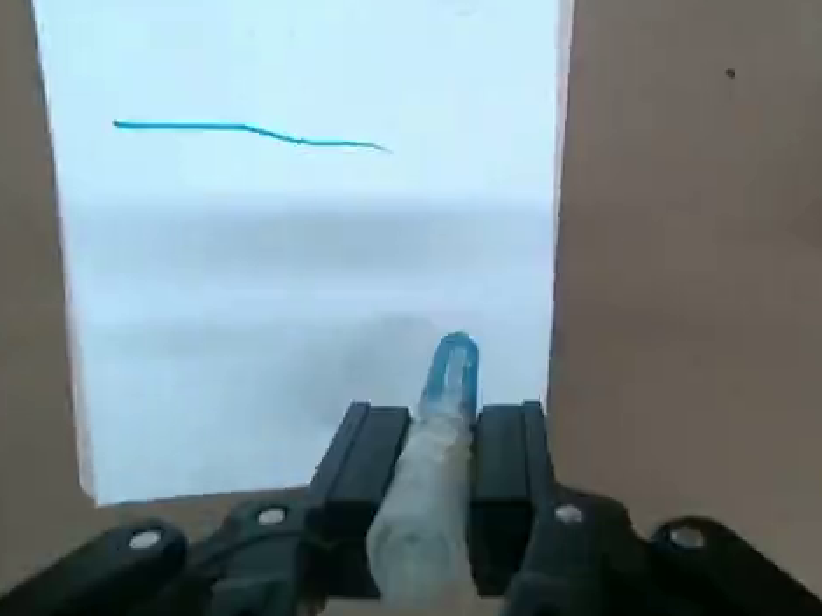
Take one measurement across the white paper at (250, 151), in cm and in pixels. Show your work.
Physical size ≈ 22.0 cm
Edge pixels: (53, 151), (562, 151)
Size in pixels = 562 - 53 = 509 px
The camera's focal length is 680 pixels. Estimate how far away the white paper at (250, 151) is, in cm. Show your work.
Depth = focal length · physical size / size in pixels = 680 · 22.0 / 509 = 29.4 cm
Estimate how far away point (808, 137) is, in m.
0.35
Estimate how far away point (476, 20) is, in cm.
30.0
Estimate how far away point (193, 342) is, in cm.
30.8
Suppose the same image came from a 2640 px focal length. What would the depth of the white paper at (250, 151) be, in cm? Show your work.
Depth = focal length · physical size / size in pixels = 2640 · 22.0 / 509 = 114.1 cm
